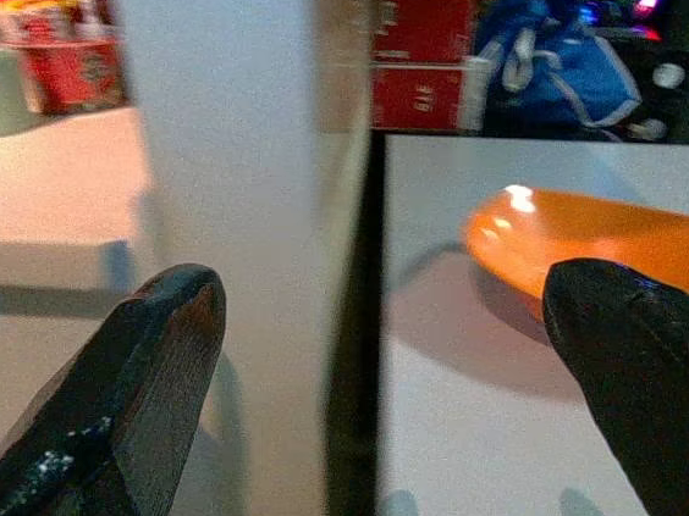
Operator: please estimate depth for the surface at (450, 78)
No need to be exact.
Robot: 79cm
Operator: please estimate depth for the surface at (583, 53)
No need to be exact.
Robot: 82cm
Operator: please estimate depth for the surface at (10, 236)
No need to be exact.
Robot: 31cm
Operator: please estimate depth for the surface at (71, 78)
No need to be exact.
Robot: 60cm
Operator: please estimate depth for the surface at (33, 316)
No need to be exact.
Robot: 35cm
